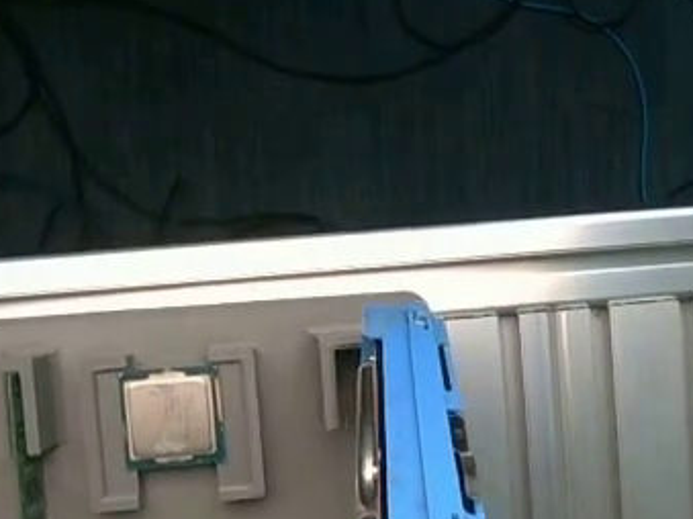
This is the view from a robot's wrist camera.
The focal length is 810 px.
Let's figure out how wide the processor chip is. I need it in cm. Tell me briefly. The true width of the processor chip is 3.5 cm.
